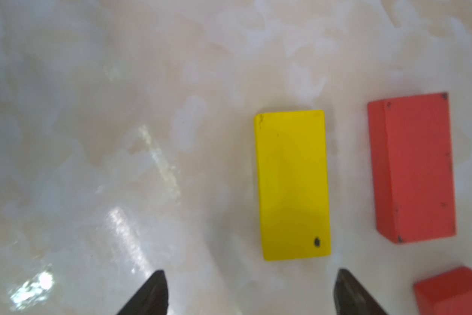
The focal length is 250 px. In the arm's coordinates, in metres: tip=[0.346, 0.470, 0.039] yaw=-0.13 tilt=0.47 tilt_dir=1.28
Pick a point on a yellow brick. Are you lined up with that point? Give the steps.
Yellow brick: at (292, 185)
Going straight down, the gripper lands at: (247, 258)
Gap right in the picture ≈ 0.018 m
Gap up in the picture ≈ 0.036 m
Picture right, in the arm's axes = (cos(yaw), sin(yaw)) = (cos(-0.13), sin(-0.13)) = (0.992, -0.130)
Picture up, in the arm's axes = (-sin(yaw), cos(yaw)) = (0.130, 0.992)
Move = gap right · picture right + gap up · picture up = 0.018 · (0.992, -0.130) + 0.036 · (0.130, 0.992) = (0.023, 0.033) m
Goal = tip + move = (0.346, 0.470) + (0.023, 0.033) = (0.369, 0.503) m
Length of the move = √(0.023² + 0.033²) = 0.040 m
Lined up (within 0.02 m)? 0.040 ≥ 0.02, so no
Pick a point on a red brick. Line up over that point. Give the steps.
Red brick: at (413, 166)
Going straight down, the gripper lands at: (247, 258)
Gap right in the picture ≈ 0.070 m
Gap up in the picture ≈ 0.042 m
Picture right, in the arm's axes = (cos(yaw), sin(yaw)) = (cos(-0.13), sin(-0.13)) = (0.992, -0.130)
Picture up, in the arm's axes = (-sin(yaw), cos(yaw)) = (0.130, 0.992)
Move = gap right · picture right + gap up · picture up = 0.070 · (0.992, -0.130) + 0.042 · (0.130, 0.992) = (0.075, 0.033) m
Goal = tip + move = (0.346, 0.470) + (0.075, 0.033) = (0.421, 0.503) m
Length of the move = √(0.075² + 0.033²) = 0.082 m
Lined up to begin with (within 0.02 m)? 0.082 ≥ 0.02, so no
